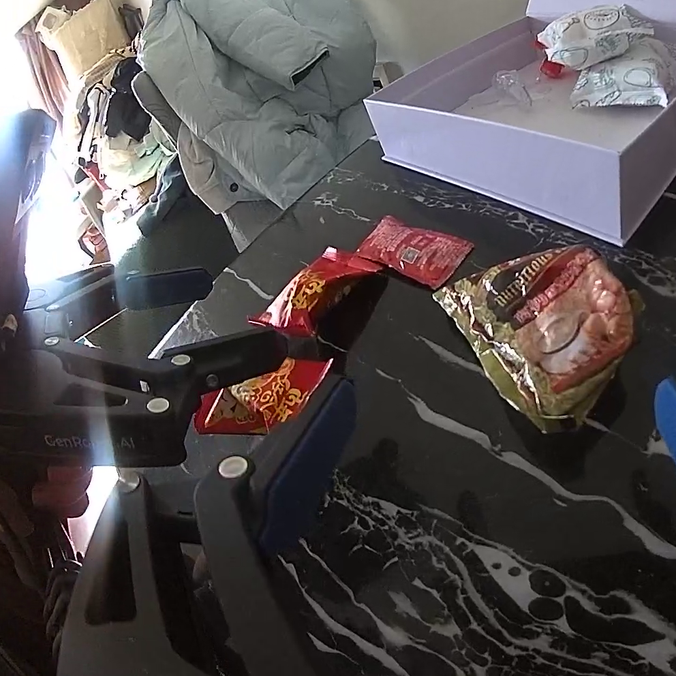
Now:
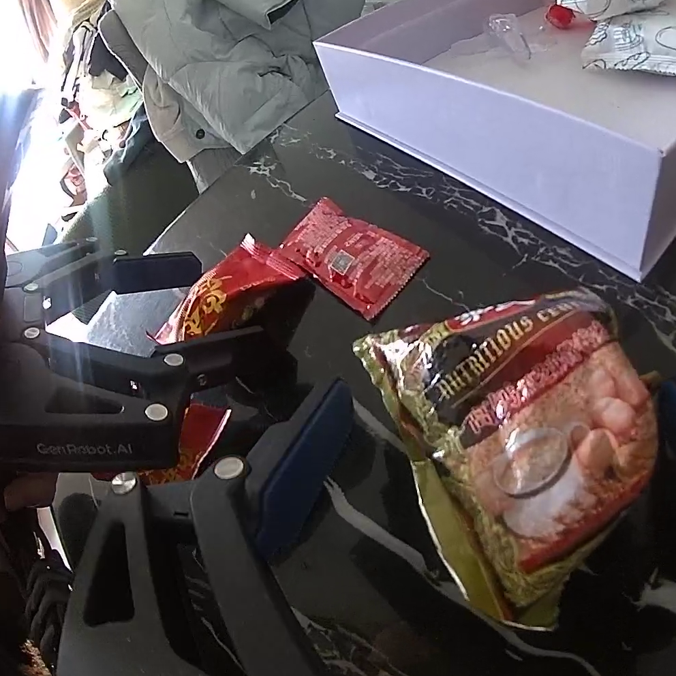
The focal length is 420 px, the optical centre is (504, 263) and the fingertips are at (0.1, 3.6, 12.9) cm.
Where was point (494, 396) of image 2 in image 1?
[531, 301]
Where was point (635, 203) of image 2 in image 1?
[609, 192]
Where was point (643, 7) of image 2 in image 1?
[613, 56]
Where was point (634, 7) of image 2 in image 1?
[606, 56]
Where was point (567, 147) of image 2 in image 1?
[563, 160]
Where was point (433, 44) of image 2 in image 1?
[455, 98]
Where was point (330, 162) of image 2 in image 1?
[385, 192]
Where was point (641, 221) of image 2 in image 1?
[615, 203]
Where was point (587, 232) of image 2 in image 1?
[583, 219]
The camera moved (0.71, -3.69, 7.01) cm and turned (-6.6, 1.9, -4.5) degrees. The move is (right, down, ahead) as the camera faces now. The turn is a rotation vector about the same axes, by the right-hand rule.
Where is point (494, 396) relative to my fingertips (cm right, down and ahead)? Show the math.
Match in image 1: (531, 301)
Lens distortion: small
With the camera's turn undone = (531, 301) rotated by (6.6, -1.9, 4.5) degrees = (516, 254)
Shift in y = 254 - 396 = -142 px
Pixels from centre = 254 - 263 = -9 px
Depth = (focal length * move down - pixels from centre * move ahead) / shift = (420 * (-3.69) - (-9) * 7.01) / (-142) = (-1549.8 - (-63.09)) / (-142) = -1486.71 / (-142) = 10.5 cm
Right of the camera ~ -0.3 cm
Down from the camera ~ 3.5 cm
From the fingertips = (right, down, depth) - fingertips = (-0.3, 3.5, 10.5) - (0.1, 3.6, 12.9) = (-0.4, -0.1, -2.4) cm
Between the fingers? yes
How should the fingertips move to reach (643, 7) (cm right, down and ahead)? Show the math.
Match in image 1: (613, 56)
Lens distortion: too large to triangulate
Depth ~ 21.0 cm
Right of the camera ~ 8.4 cm
Down from the camera ~ -15.5 cm
From the fingertips = (right, down, depth) - fingertips = (8.4, -15.5, 21.0) - (0.1, 3.6, 12.9) = (8.3, -19.1, 8.1) cm
Between the fingers? no
